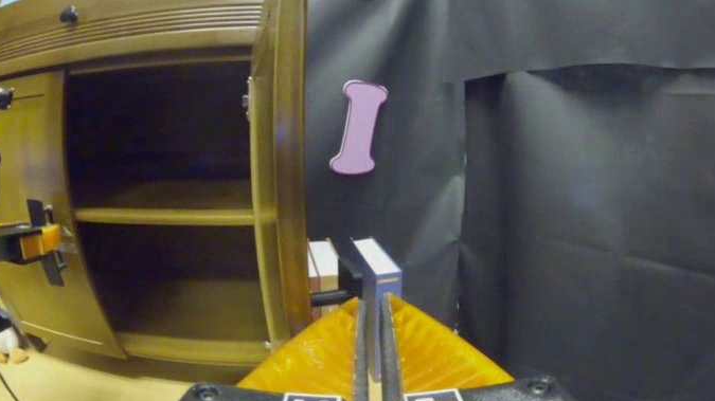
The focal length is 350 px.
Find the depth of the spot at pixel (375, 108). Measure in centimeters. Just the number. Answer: 102.6
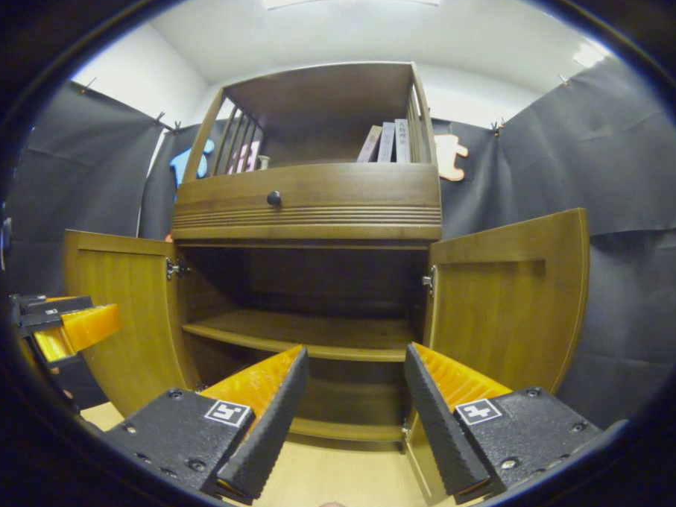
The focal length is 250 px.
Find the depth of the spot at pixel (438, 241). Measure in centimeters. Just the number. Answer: 35.8
